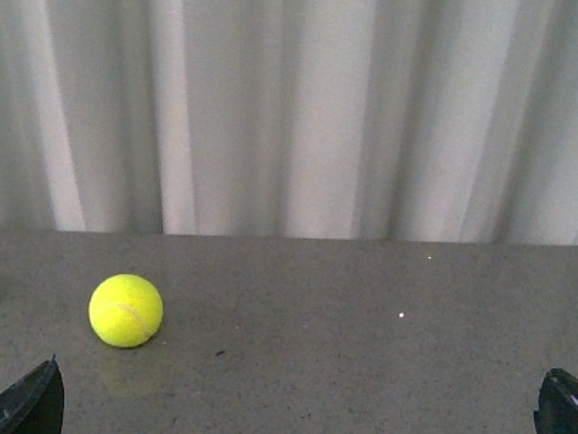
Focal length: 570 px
The surface at (x=564, y=266) lies at a distance from the surface at (x=488, y=384) of about 264 millimeters.
The distance of the surface at (x=558, y=341) from the surface at (x=97, y=380) is about 441 millimeters.
The estimated depth of the surface at (x=103, y=170) from the camera is 680 millimeters.
Of the surface at (x=144, y=213) and the surface at (x=488, y=384), the one with the larger depth is the surface at (x=144, y=213).
Taking depth into account, the surface at (x=103, y=170) and the surface at (x=220, y=62) are 195 millimeters apart.
As far as I can tell, the surface at (x=564, y=266) is 702 millimeters from the camera.
Measured from the camera, the surface at (x=97, y=380) is 476 millimeters away.
